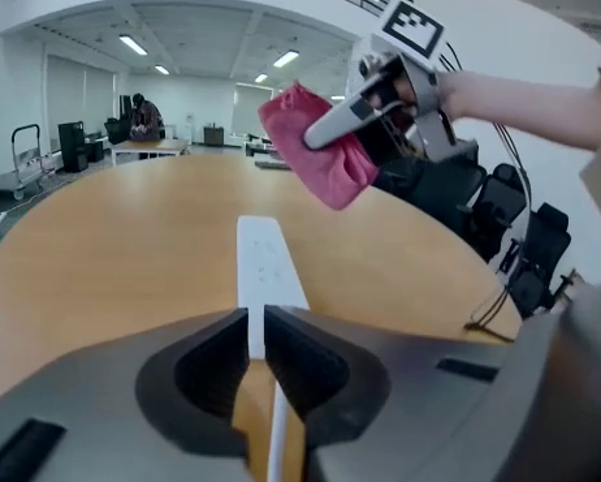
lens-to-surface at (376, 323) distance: 22.2 cm
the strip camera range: 21.2 cm
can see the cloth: yes
